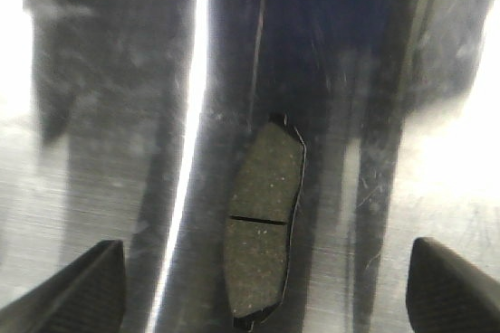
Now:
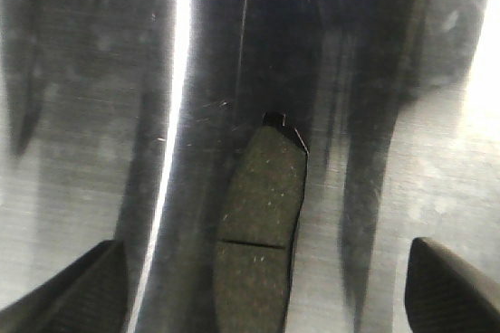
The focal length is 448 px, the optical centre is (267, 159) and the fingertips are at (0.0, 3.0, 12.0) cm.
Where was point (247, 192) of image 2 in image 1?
[253, 176]
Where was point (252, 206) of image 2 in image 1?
[257, 188]
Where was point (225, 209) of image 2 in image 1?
[234, 190]
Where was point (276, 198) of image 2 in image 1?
[277, 181]
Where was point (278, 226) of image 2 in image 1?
[278, 204]
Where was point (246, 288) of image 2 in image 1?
[251, 256]
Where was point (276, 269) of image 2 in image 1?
[277, 240]
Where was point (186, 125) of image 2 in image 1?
[203, 124]
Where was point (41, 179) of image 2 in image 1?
[78, 170]
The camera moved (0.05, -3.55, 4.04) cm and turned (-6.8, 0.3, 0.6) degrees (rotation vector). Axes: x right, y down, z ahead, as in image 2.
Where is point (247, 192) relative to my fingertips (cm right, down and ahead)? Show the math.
In image 1: (253, 176)
Lens distortion: small
Corrected for the turn = (253, 176) rotated by (6.8, -0.3, -0.6) degrees = (251, 123)
Parallax in y = 123 − 192 = -69 px
Pixels from centre = 123 − 159 = -36 px
Depth = (focal length × move down − pixels from centre × move ahead) ÷ parallax = (448 × (-3.55) − (-36) × 4.04) ÷ (-69) = (-1590.4 − (-145.44)) ÷ (-69) = -1444.96 ÷ (-69) = 20.9 cm
Right of the camera = (x − centre x) × depth ÷ focal length = (247 − 267) × 20.9 ÷ 448 = -0.9 cm
Down from the camera = (y − centre y) × depth ÷ focal length = (192 − 159) × 20.9 ÷ 448 = 1.5 cm
From the fingertips = (right, down, depth) − fingertips = (-0.9, 1.5, 20.9) − (0.0, 3.0, 12.0) = (-0.9, -1.5, 8.9) cm
Between the fingers? no
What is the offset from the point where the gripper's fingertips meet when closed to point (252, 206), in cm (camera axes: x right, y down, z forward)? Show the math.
In image 1: (257, 188)
Lens distortion: small
Corrected for the turn = (257, 188) rotated by (6.8, -0.3, -0.6) degrees = (255, 135)
Parallax in y = 135 − 206 = -71 px
Pixels from centre = 135 − 159 = -24 px
Depth = (focal length × move down − pixels from centre × move ahead) ÷ parallax = (448 × (-3.55) − (-24) × 4.04) ÷ (-71) = (-1590.4 − (-96.96)) ÷ (-71) = -1493.44 ÷ (-71) = 21.0 cm
Right of the camera = (x − centre x) × depth ÷ focal length = (252 − 267) × 21.0 ÷ 448 = -0.7 cm
Down from the camera = (y − centre y) × depth ÷ focal length = (206 − 159) × 21.0 ÷ 448 = 2.2 cm
From the fingertips = (right, down, depth) − fingertips = (-0.7, 2.2, 21.0) − (0.0, 3.0, 12.0) = (-0.7, -0.8, 9.0) cm
Between the fingers? no
